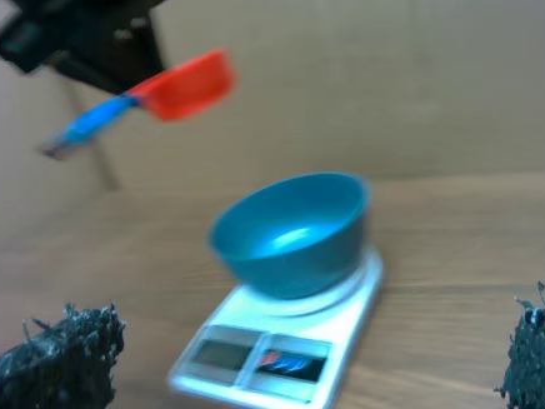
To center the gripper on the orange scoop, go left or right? For alignment with the orange scoop, the direction of travel is left.
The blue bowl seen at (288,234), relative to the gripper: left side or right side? To reach the blue bowl, the hand has to go left.
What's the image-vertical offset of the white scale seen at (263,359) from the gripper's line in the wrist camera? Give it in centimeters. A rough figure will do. The up/down move of the end effector in its own frame that lines it up with the white scale is 21cm down.
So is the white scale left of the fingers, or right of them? Compared with the jaws, the white scale is off to the left.
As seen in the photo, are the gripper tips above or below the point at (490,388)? The gripper tips appear above the point at (490,388) in the photo.
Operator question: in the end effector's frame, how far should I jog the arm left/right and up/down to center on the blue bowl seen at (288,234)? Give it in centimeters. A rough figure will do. To line the gripper up with the blue bowl seen at (288,234) in its own frame, it should move 4cm left and 18cm down.
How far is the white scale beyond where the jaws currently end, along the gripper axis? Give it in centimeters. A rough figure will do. The axial distance from the jaws to the white scale is 18cm.
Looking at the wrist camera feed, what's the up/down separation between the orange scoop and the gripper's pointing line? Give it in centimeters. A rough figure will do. Relative to where the jaws point in the wrist view, the orange scoop is 2cm up.
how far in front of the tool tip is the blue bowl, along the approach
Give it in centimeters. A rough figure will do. Along the gripper's pointing direction, the blue bowl lies ahead of the fingertips by 34cm.
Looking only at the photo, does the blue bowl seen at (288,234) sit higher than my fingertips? Yes.
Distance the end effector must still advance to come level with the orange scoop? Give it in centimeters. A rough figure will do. Measured along the approach axis, the fingertips are short of the orange scoop by 18cm.
